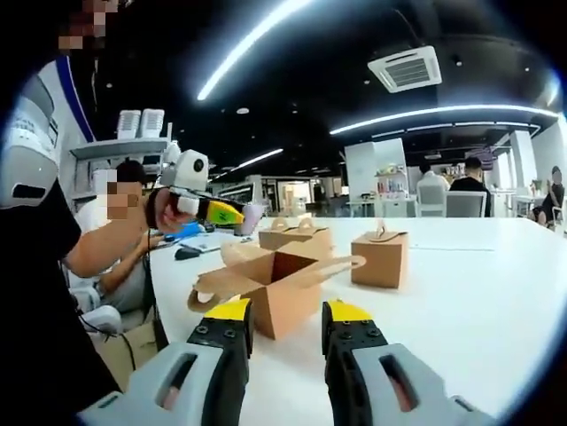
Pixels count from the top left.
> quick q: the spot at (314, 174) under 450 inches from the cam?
Yep
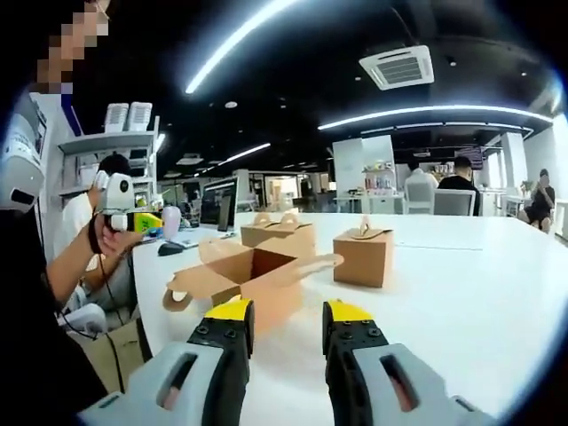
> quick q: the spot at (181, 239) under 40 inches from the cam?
Yep
